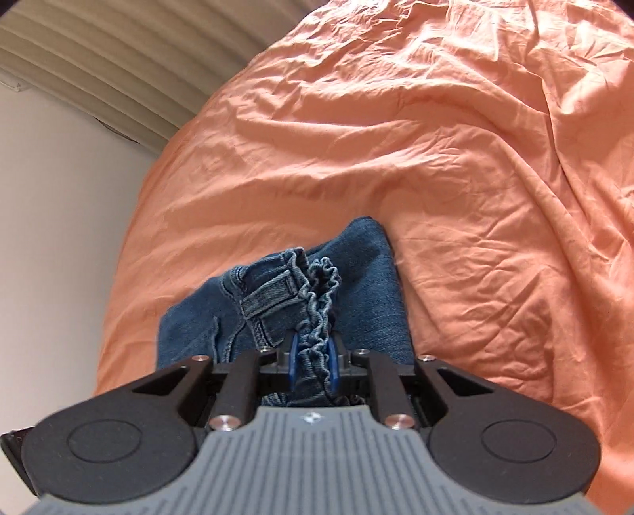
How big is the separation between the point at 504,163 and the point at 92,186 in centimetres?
176.3

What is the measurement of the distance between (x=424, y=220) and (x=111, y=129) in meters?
1.981

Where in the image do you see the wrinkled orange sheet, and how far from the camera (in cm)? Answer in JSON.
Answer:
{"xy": [436, 158], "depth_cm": 20.7}

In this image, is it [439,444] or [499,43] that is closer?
[439,444]

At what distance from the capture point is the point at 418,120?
0.238 metres

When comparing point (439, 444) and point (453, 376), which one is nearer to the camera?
point (439, 444)

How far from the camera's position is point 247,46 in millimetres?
1115

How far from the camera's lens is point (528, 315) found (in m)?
0.135

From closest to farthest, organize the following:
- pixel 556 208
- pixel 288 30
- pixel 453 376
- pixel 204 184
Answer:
pixel 453 376, pixel 556 208, pixel 204 184, pixel 288 30

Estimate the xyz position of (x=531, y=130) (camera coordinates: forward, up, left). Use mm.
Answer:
(158, 100, -163)

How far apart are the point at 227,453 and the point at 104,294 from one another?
1516 mm

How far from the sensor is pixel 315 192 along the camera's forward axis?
28.7cm

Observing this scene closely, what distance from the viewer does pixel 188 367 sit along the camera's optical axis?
79mm

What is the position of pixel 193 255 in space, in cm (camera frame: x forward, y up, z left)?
(42.1, 1.4, 18.0)

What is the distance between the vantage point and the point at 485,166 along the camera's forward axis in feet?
0.603

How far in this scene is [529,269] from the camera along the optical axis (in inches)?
5.65

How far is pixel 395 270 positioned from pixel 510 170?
0.115 metres

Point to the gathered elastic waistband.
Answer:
(321, 293)

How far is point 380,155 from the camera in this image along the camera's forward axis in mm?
255
